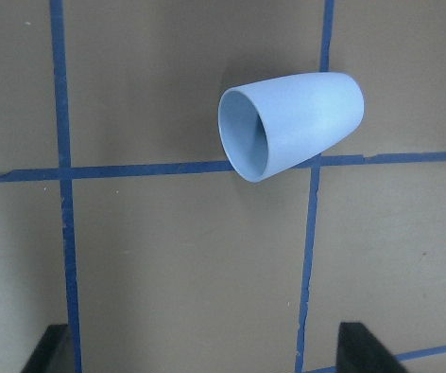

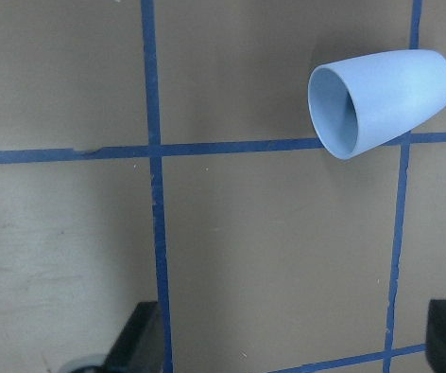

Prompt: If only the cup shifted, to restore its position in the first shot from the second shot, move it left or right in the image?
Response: Left.

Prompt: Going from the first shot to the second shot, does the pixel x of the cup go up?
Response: Yes.

